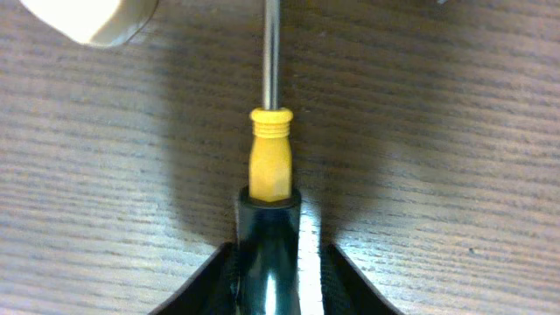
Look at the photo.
Of the spot at pixel (143, 250) and the screwdriver at (269, 162), the more distant from the viewpoint is the spot at pixel (143, 250).
The z-distance from the camera to the spot at pixel (194, 237) is 0.10 meters.
The spot at pixel (297, 302) lies at a distance from the screwdriver at (269, 162) of about 0.05 meters.
